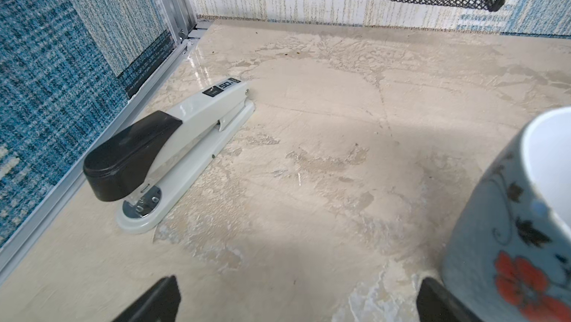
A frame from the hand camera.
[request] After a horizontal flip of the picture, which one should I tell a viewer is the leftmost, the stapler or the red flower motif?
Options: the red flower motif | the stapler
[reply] the red flower motif
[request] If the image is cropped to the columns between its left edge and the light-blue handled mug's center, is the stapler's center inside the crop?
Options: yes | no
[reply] yes
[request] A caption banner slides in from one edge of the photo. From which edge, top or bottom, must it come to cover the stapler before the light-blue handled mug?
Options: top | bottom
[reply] top
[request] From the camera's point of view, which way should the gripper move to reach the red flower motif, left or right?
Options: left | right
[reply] right
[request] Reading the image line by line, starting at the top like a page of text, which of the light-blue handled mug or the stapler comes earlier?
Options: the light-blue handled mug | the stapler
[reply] the stapler
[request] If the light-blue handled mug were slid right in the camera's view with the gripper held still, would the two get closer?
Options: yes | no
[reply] no
